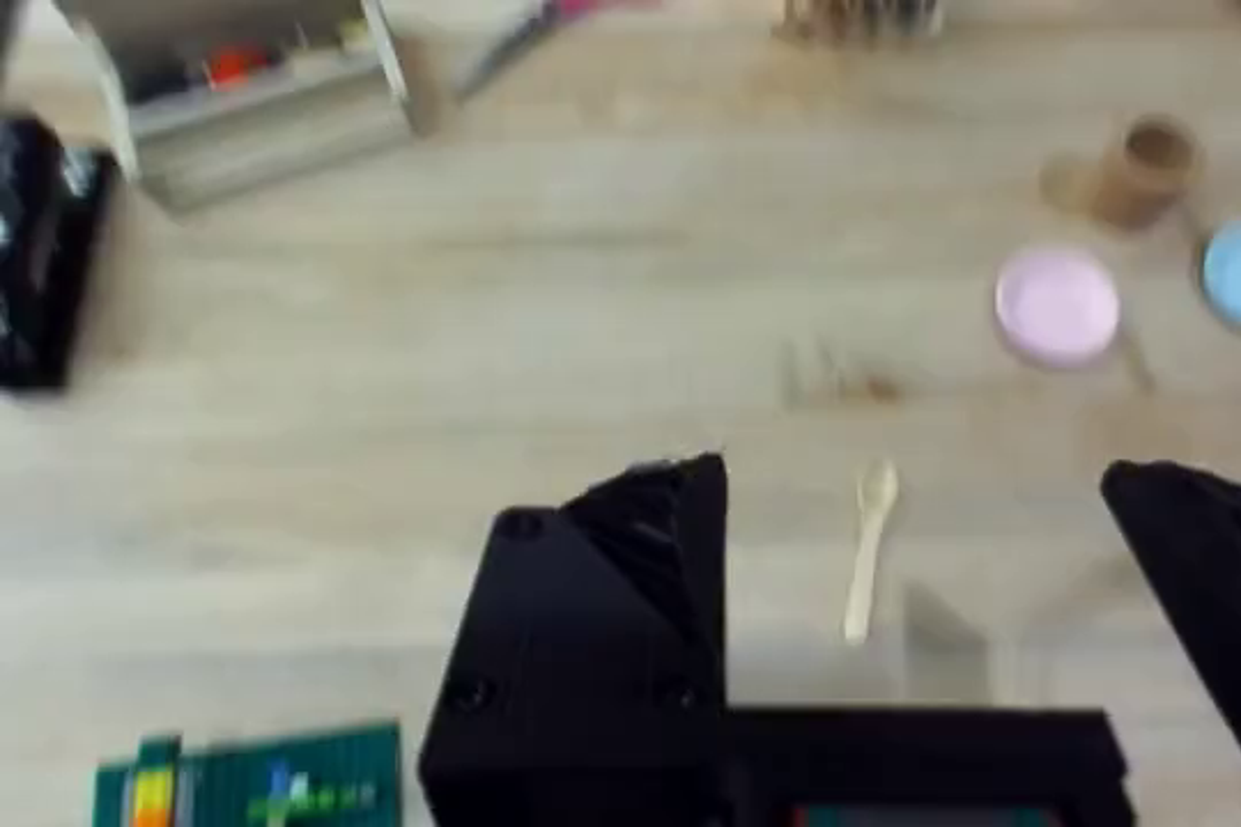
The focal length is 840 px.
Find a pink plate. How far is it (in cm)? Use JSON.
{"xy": [1058, 308], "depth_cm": 54.6}
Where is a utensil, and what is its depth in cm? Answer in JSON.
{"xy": [869, 547], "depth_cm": 49.6}
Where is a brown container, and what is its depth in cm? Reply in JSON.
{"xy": [1150, 168], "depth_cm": 56.1}
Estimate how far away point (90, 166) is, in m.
0.572
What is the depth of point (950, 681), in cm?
47.3
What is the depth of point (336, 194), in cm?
57.8
